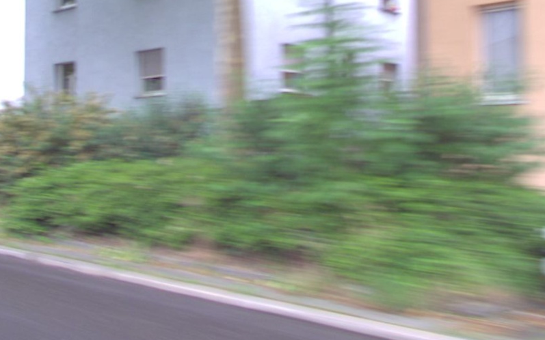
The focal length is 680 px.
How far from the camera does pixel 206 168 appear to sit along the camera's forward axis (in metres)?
7.72

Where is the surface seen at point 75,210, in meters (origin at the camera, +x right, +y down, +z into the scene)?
(-2.30, 0.46, 7.90)

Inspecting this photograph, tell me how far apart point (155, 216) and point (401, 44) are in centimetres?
1453

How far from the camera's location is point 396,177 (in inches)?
254

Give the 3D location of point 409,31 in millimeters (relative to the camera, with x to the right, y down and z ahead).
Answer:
(4188, -4131, 20830)

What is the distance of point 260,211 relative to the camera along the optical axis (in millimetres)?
6471

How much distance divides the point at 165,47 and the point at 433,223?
11558 millimetres

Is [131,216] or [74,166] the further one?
[74,166]

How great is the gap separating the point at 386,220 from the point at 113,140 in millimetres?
4578

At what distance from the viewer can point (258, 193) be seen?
636 cm

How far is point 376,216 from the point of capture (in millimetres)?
5857

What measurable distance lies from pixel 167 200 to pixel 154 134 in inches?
63.5

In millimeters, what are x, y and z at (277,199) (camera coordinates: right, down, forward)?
(47, 265, 6351)

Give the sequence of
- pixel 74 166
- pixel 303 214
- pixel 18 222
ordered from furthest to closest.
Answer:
pixel 74 166
pixel 18 222
pixel 303 214

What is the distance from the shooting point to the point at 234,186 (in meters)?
6.68

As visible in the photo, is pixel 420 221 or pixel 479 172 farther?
pixel 479 172

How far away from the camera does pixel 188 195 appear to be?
23.5 feet

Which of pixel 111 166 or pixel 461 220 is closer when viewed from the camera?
pixel 461 220

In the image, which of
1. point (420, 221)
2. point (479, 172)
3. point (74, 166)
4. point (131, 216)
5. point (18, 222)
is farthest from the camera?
point (74, 166)

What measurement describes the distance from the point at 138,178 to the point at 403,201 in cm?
331

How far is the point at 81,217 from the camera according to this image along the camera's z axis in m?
7.86

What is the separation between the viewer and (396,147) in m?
6.13

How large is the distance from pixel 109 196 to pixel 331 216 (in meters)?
2.87
